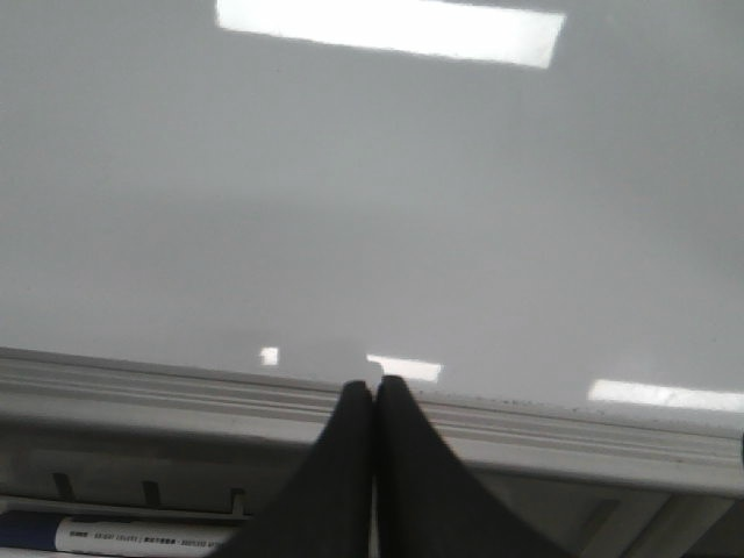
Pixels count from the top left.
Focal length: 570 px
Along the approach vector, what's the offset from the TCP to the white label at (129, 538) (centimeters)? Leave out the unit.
10.8
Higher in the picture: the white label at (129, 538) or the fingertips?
the fingertips
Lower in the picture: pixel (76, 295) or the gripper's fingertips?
the gripper's fingertips
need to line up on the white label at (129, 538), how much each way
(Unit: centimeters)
left: 11.4, down: 14.1
